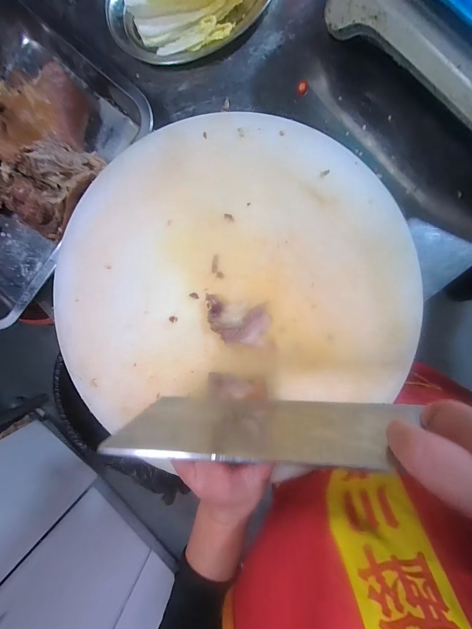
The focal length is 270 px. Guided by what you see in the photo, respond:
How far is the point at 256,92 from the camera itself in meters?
0.33

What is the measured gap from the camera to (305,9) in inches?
12.12

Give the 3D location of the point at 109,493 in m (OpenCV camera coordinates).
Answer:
(-0.609, 0.859, 1.293)

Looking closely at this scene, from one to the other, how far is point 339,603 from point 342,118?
0.43 metres

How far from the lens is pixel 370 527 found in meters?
0.16

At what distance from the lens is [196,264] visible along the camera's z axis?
27.9 cm

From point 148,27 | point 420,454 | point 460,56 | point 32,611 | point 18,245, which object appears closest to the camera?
point 420,454

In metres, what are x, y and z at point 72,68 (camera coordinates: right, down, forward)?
(-0.210, -0.316, 0.346)

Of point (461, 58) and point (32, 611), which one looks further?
point (32, 611)

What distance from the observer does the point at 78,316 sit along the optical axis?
0.31 metres

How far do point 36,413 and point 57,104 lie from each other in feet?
5.13

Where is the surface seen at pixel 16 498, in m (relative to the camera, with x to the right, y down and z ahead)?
(-0.798, 0.667, 0.978)

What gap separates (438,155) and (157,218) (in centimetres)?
31.9

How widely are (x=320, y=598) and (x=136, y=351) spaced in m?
0.25

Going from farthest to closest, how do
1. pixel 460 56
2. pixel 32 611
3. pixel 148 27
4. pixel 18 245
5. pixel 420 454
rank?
pixel 32 611 > pixel 18 245 > pixel 148 27 > pixel 460 56 > pixel 420 454

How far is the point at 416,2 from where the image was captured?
21.5cm

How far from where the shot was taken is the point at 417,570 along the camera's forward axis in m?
0.14

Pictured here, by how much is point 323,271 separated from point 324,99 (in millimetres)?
221

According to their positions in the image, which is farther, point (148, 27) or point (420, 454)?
point (148, 27)

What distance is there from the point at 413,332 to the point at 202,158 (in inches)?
10.42

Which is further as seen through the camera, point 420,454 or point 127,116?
point 127,116

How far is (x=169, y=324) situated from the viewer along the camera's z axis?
29.0 cm

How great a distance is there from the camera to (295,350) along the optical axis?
10.71 inches
